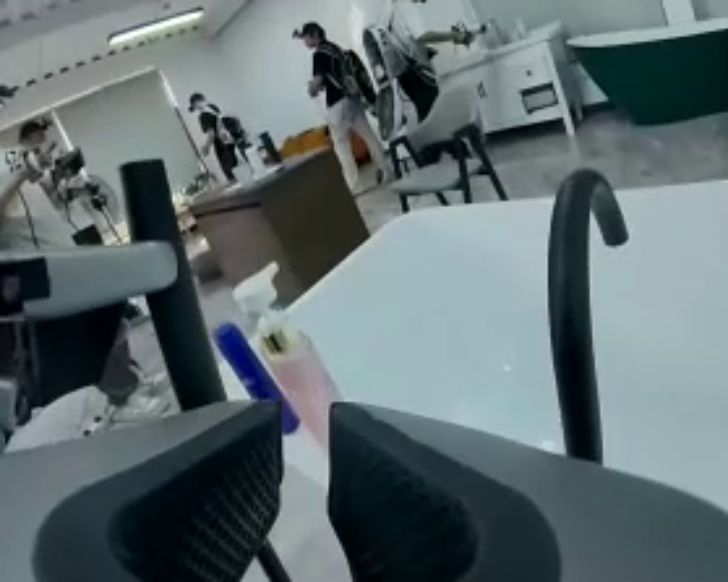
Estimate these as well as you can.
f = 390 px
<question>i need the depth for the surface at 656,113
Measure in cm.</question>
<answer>217.8 cm</answer>
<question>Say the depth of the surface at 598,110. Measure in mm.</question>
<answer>2864 mm</answer>
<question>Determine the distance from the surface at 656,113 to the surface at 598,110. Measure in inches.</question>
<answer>30.0 in</answer>
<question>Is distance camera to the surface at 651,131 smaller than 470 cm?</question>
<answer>yes</answer>
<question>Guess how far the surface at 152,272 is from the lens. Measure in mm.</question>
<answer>169 mm</answer>
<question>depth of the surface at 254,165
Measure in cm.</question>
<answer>154.2 cm</answer>
